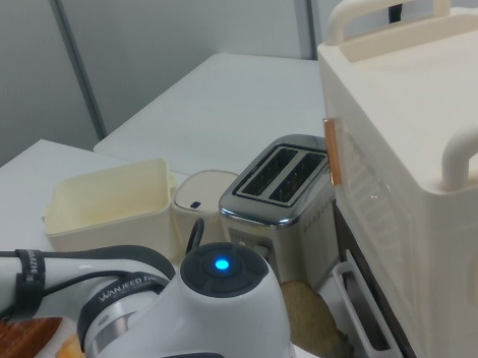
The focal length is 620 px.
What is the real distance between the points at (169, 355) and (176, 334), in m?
0.018
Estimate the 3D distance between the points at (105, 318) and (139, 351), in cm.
5.4
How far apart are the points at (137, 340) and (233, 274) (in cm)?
9.2
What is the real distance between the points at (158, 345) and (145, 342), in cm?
1.0
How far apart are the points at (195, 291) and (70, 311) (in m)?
0.157
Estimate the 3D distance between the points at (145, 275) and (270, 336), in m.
0.129
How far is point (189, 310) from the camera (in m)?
0.480
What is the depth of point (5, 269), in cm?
52.8
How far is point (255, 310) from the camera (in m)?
0.480
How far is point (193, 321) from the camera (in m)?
0.479
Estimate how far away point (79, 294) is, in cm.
56.6
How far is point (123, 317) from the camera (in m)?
0.516
